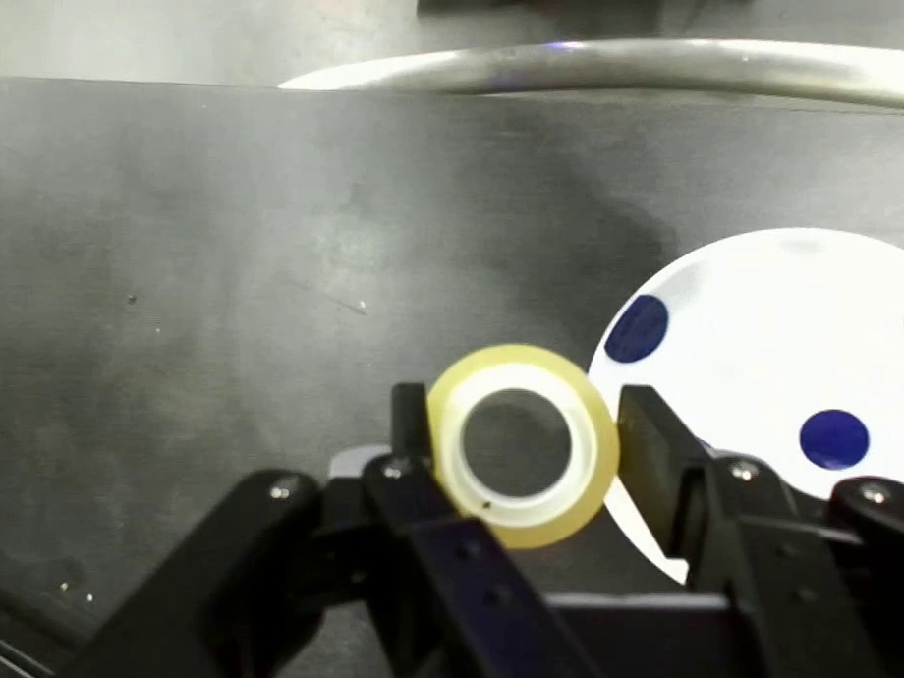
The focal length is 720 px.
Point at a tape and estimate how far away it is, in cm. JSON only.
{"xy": [535, 519], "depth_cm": 16.6}
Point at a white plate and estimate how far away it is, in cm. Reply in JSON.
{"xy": [818, 350], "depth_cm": 26.9}
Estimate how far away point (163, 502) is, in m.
0.39
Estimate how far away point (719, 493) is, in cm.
11.9
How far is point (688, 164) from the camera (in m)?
0.29
